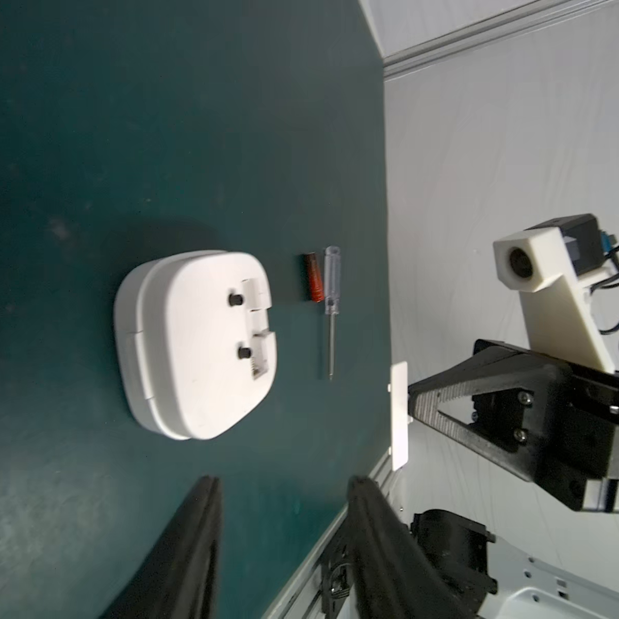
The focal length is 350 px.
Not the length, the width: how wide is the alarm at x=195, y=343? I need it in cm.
It's about 9.2 centimeters across.
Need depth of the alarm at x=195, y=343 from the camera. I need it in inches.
I'd estimate 6.5 inches.
